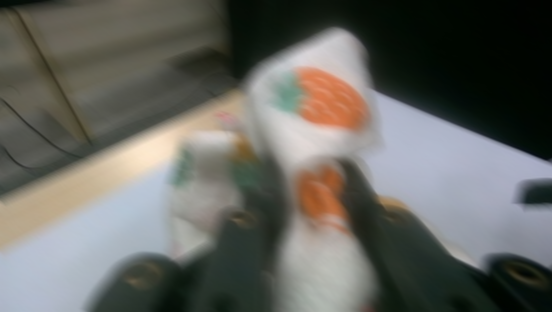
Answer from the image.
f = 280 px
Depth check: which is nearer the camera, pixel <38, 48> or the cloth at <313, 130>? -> cloth at <313, 130>
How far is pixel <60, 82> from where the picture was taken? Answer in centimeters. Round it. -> 117
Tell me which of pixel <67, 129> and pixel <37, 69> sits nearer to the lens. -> pixel <37, 69>
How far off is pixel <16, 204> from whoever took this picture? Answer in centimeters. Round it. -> 34
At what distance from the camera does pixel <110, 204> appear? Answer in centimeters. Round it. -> 32
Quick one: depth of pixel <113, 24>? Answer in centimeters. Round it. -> 121
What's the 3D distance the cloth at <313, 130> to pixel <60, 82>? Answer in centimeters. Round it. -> 144
